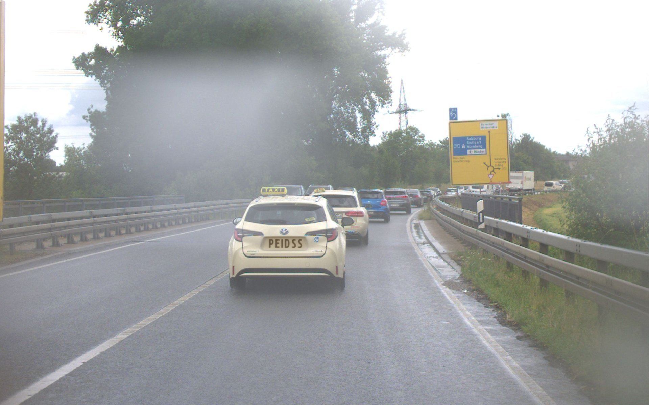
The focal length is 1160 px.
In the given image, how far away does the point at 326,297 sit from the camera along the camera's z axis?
1663 cm

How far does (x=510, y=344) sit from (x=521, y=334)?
1085mm

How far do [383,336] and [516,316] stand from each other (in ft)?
8.14

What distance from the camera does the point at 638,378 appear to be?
29.7ft

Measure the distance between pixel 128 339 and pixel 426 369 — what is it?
343 cm

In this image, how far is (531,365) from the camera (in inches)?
407

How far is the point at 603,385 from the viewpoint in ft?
29.3

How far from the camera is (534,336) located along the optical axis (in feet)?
39.3

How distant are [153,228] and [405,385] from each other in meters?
30.3

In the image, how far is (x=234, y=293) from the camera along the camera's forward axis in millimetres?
16942

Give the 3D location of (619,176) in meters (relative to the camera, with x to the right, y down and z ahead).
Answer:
(5.22, -0.39, 20.35)

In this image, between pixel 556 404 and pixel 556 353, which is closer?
pixel 556 404

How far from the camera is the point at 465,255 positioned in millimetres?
24812

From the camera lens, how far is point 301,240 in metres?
16.5

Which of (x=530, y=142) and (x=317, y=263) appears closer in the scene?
(x=317, y=263)

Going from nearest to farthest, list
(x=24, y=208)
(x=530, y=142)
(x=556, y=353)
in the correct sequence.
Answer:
(x=556, y=353) < (x=24, y=208) < (x=530, y=142)

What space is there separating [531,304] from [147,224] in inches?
978

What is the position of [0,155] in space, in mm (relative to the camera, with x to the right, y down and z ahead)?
(-3072, -408, 11069)

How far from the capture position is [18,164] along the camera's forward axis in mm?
11662

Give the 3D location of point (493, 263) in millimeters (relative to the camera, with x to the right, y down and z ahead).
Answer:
(3150, 1188, 21369)

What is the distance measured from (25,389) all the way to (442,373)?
3.42m

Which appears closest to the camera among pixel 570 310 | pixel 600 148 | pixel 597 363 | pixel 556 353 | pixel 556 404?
pixel 556 404

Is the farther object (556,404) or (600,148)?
(600,148)
